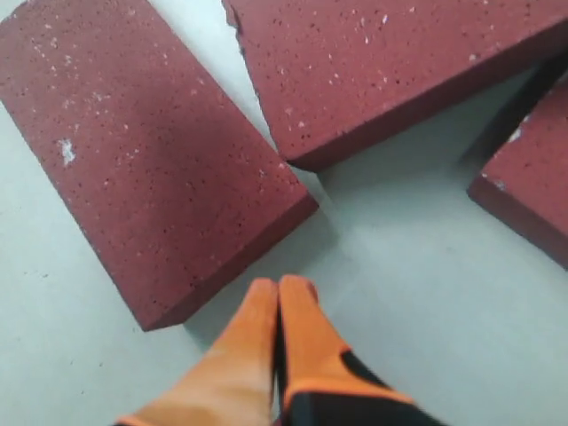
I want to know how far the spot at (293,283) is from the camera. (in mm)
113
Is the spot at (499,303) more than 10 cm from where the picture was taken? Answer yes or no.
yes
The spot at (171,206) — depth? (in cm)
25.1
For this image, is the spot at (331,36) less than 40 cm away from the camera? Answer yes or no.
yes
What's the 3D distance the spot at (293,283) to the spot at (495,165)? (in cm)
15.2
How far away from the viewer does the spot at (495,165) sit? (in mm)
218
